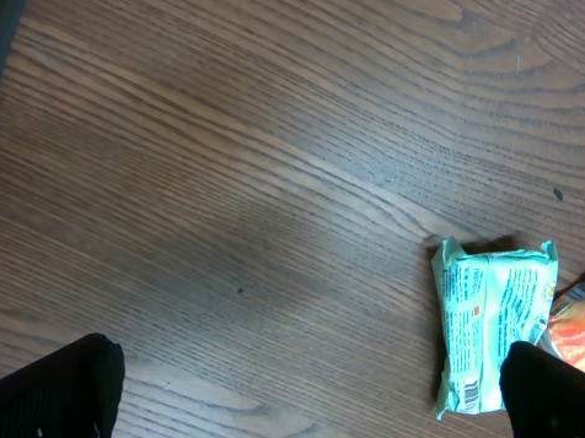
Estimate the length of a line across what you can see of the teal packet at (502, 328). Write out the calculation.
Real span ≈ 6.5 cm
Edges: (443, 328), (545, 328)
Span in the image = 545 − 443 = 102 px
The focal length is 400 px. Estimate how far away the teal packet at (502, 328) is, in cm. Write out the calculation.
Depth = focal length × real span ÷ span in the image = 400 × 6.5 ÷ 102 = 25.5 cm
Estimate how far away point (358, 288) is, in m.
0.262
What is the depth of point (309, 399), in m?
0.268
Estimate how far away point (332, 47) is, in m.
0.242
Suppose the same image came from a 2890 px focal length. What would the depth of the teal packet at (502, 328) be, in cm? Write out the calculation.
Depth = focal length × real span ÷ span in the image = 2890 × 6.5 ÷ 102 = 184.2 cm
